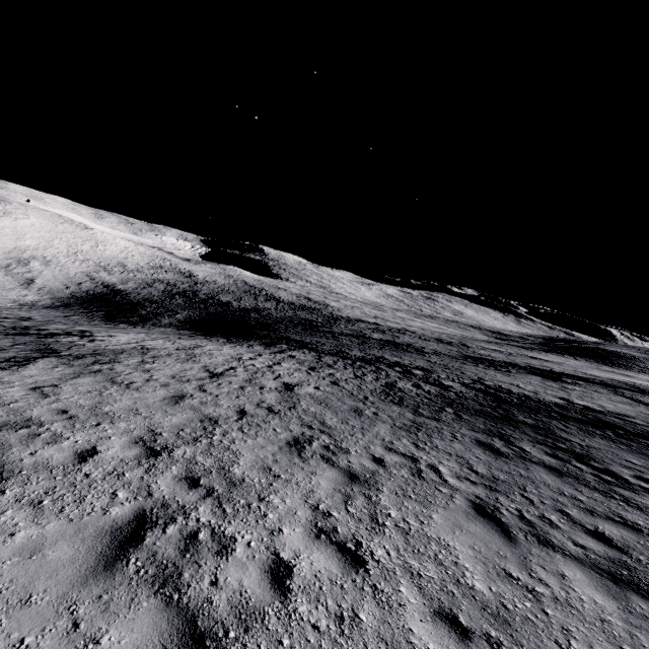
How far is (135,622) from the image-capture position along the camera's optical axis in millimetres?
3023

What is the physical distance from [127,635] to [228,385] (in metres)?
9.51

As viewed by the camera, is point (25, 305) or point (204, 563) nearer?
point (204, 563)

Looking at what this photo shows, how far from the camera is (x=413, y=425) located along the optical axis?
427 inches

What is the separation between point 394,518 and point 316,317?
64.7 m

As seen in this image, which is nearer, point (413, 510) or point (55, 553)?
point (55, 553)

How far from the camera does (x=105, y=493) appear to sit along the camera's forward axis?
15.6ft

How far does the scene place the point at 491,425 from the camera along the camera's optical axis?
1191 cm

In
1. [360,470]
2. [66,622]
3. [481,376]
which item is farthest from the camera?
[481,376]

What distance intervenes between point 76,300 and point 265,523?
2934 inches

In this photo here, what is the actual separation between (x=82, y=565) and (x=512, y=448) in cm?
1039

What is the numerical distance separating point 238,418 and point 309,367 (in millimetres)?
10649

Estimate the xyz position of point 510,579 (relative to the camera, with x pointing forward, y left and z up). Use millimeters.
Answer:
(4445, -2549, -3494)

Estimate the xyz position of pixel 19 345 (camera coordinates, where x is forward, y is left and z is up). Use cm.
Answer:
(1367, 1284, -88)

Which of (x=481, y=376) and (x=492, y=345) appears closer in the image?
(x=481, y=376)

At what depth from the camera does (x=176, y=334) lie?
37000 mm

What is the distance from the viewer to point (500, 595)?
13.6ft

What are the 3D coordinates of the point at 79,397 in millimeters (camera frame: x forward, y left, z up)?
(8398, 6338, -1877)

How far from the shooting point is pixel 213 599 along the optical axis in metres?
3.39

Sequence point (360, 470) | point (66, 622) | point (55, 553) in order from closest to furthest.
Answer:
point (66, 622) → point (55, 553) → point (360, 470)

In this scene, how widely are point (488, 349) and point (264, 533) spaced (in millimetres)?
53877

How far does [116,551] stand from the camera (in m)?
3.78

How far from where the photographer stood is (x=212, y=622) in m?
3.15
